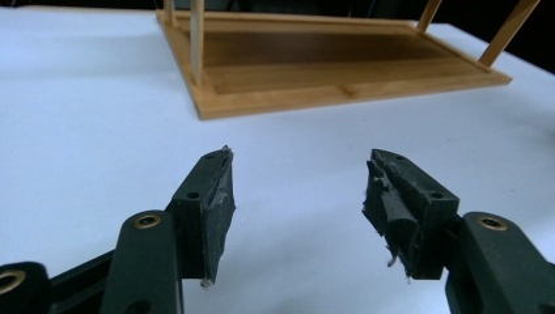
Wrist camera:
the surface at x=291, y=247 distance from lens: 0.163 meters
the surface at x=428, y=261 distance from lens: 0.075 meters
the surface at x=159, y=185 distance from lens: 0.178 meters
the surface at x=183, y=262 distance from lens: 0.075 meters
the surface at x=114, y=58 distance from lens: 0.279 meters
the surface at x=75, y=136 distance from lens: 0.194 meters
